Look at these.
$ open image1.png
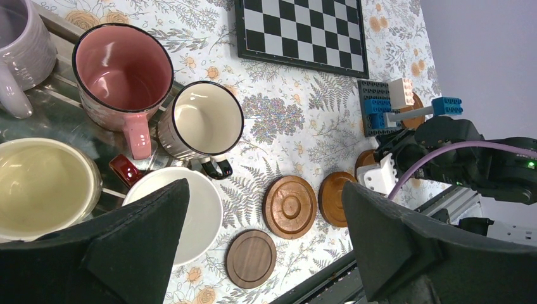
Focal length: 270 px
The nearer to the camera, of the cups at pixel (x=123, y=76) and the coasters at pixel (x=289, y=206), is the cups.
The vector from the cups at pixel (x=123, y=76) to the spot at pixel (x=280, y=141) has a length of 0.26 m.
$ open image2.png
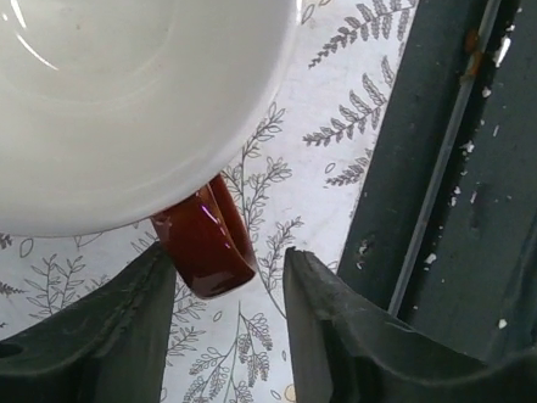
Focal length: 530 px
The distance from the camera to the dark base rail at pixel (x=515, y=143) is 0.22 m.
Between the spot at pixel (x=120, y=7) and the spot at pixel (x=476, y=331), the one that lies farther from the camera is the spot at pixel (x=476, y=331).
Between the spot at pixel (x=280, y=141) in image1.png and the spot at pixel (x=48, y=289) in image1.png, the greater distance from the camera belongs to the spot at pixel (x=280, y=141) in image1.png.
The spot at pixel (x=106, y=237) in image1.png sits 0.07 m from the camera.
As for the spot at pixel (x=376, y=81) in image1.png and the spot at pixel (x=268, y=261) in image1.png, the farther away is the spot at pixel (x=376, y=81) in image1.png.
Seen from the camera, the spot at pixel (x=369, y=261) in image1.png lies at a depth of 0.11 m.
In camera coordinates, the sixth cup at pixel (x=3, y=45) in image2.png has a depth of 0.16 m.
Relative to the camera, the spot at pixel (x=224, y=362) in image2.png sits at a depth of 0.23 m.
